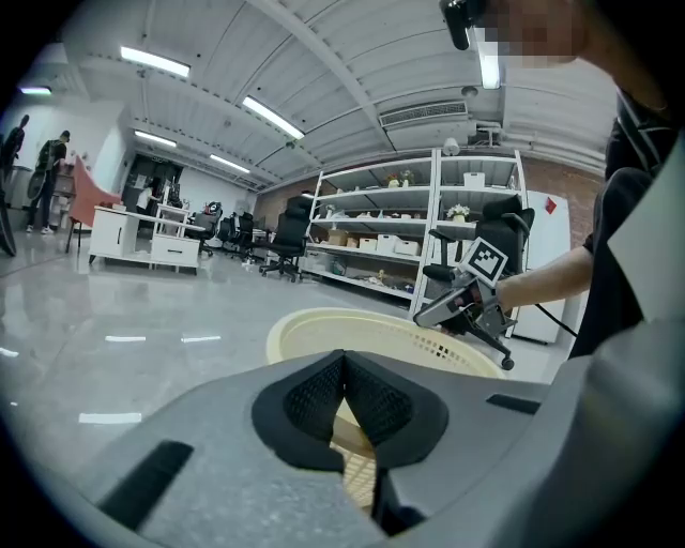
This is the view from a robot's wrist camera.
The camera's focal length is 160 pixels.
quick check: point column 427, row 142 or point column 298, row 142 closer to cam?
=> point column 427, row 142
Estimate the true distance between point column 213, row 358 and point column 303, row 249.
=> 202 centimeters
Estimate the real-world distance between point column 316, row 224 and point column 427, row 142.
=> 236 centimeters
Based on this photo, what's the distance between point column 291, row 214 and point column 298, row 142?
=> 213 centimeters
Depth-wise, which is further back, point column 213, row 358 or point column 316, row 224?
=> point column 316, row 224
